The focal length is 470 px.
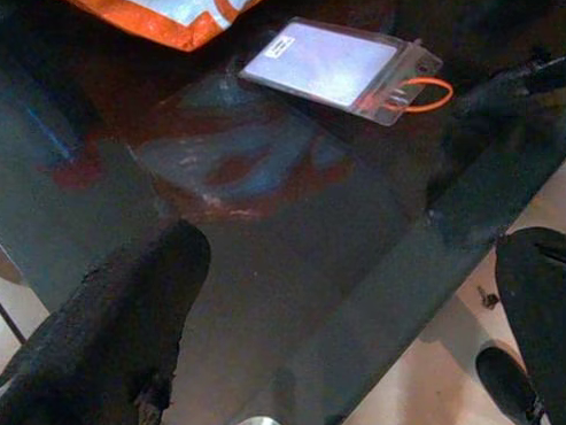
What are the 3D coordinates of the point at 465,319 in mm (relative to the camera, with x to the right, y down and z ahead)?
(293, 173, 736)

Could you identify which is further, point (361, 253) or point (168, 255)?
point (361, 253)

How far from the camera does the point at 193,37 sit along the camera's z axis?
31.5 centimetres

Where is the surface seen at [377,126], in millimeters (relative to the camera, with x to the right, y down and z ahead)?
(58, -52, 283)

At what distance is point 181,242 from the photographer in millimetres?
91

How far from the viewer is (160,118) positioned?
311mm

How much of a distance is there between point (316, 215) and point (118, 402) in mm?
202

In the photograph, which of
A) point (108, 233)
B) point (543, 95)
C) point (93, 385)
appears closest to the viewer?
point (93, 385)

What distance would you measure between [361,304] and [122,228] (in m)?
0.144

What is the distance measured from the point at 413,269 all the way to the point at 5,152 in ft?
0.881

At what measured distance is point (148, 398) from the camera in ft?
0.237

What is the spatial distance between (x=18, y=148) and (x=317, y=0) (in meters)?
0.229

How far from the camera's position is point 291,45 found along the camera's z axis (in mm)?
315

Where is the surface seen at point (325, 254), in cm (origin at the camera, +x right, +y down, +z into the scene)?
(2.3, 2.3, 25.1)

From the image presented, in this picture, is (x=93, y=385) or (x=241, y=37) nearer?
(x=93, y=385)

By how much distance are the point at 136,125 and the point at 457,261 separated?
216 mm

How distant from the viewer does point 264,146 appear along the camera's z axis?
291mm

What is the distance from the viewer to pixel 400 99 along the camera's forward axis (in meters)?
0.280

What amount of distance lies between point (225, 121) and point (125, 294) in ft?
0.805

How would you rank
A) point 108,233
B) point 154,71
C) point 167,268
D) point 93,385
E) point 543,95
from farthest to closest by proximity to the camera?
point 154,71 > point 108,233 > point 543,95 > point 167,268 > point 93,385

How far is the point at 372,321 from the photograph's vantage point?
0.759 ft

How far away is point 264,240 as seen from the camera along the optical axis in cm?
26.0
